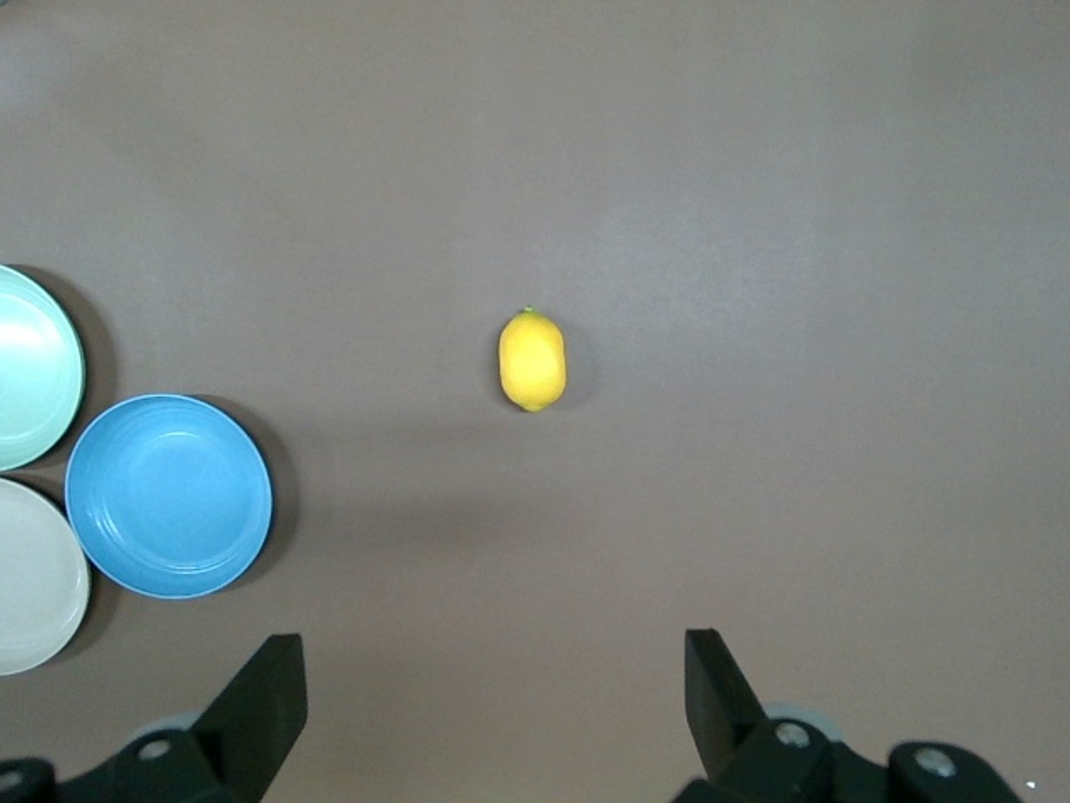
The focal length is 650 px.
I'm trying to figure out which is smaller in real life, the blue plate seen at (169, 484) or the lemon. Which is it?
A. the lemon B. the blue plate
A.
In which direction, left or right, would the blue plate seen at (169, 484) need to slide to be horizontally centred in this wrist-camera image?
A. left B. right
B.
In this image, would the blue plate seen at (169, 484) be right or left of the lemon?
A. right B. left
B.
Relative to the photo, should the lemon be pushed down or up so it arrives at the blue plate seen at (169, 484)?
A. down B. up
A.
